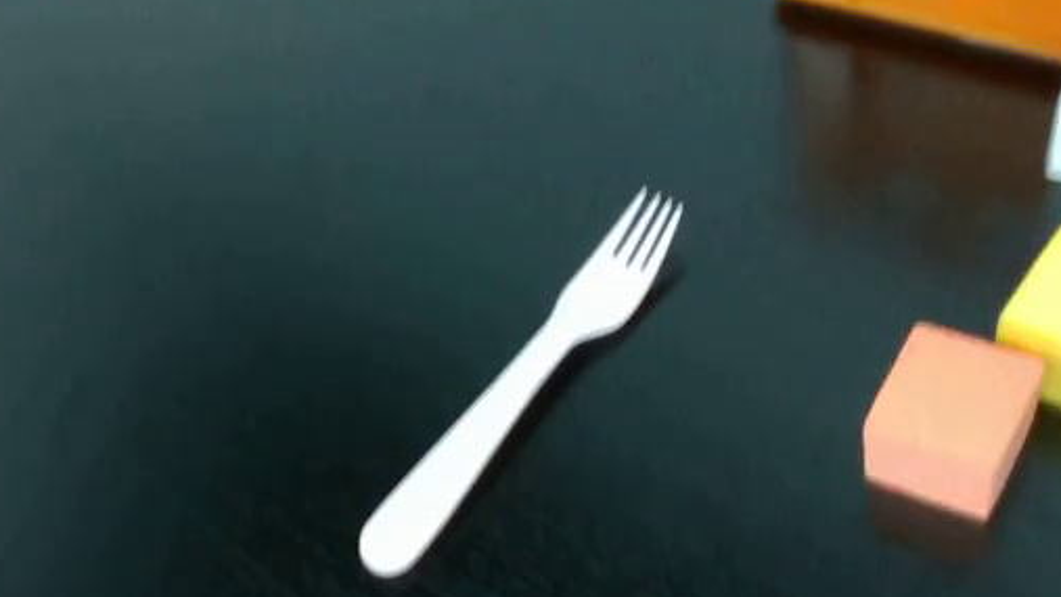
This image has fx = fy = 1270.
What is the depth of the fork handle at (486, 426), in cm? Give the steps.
Actual size ≈ 10.7 cm
Endpoints: (368, 568), (564, 333)
Size in pixels = √((564 − 368)² + (568 − 333)²) = 306 px
Distance = focal length × actual size / size in pixels = 1270 × 10.7 / 306 = 44.4 cm
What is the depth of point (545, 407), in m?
0.444
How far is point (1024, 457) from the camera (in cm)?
38.4
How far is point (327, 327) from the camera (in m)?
0.488
